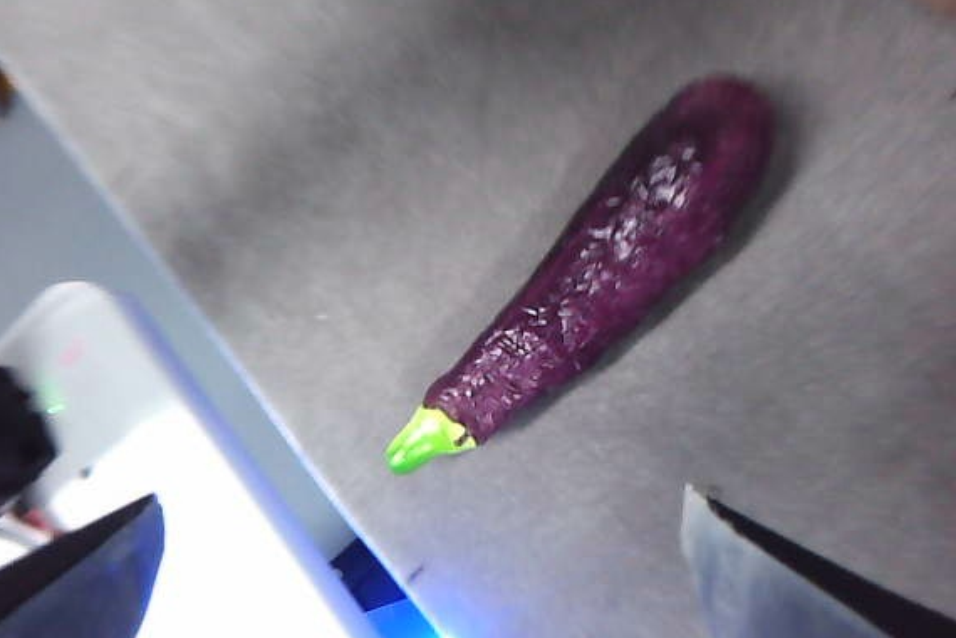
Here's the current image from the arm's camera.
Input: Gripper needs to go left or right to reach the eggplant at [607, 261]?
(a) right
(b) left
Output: a
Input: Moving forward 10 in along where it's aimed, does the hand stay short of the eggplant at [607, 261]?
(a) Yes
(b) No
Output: b
